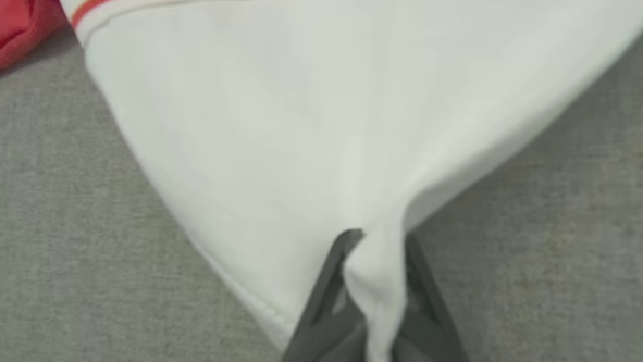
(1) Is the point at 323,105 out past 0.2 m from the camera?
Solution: no
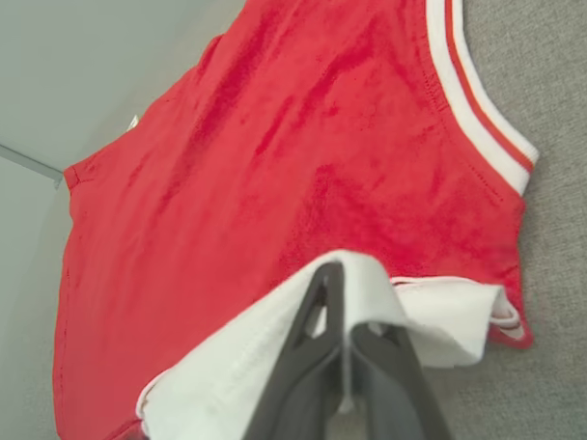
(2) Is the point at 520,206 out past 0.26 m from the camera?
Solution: no
